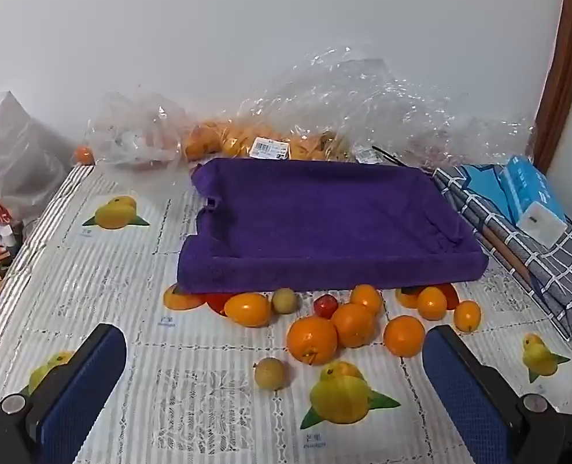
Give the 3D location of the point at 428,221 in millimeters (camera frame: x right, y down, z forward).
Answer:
(203, -15, 478)

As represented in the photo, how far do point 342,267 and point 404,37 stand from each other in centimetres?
46.7

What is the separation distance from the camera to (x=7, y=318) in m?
0.27

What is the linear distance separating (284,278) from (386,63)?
0.47m

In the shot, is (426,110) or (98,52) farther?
(426,110)

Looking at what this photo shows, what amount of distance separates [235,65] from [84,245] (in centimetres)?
39.1

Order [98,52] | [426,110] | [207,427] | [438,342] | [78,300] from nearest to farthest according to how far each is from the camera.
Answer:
[438,342] → [207,427] → [78,300] → [98,52] → [426,110]

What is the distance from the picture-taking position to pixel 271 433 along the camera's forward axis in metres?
0.24

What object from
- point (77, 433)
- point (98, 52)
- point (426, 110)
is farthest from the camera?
point (426, 110)

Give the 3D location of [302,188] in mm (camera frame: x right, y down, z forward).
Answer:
(23, -63, 510)

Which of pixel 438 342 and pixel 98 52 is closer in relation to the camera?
pixel 438 342

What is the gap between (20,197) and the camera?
19.28 inches

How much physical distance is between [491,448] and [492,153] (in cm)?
70.2

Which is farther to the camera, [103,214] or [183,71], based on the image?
[183,71]

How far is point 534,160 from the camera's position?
2.295ft

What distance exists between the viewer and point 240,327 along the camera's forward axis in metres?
0.32

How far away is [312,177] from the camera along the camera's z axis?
1.692 ft

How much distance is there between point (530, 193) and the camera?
17.56 inches

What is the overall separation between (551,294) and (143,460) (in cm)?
47.4

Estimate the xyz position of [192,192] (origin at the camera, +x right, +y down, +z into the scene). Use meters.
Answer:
(-0.130, -0.054, 0.480)

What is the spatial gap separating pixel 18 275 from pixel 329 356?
347mm

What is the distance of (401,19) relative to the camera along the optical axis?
0.53 meters

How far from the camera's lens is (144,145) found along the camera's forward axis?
404 mm
